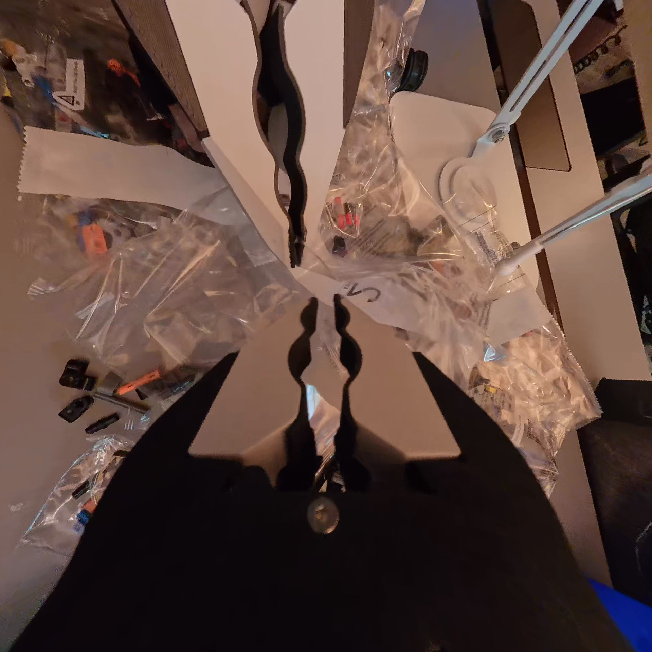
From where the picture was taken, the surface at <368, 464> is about 7.4 cm away.
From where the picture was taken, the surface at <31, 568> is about 14.9 cm away.
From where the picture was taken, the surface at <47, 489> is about 15.5 cm away.
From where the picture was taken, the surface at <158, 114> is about 18.8 cm away.
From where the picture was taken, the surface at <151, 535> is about 4.7 cm away.
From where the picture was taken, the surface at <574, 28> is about 20.5 cm away.
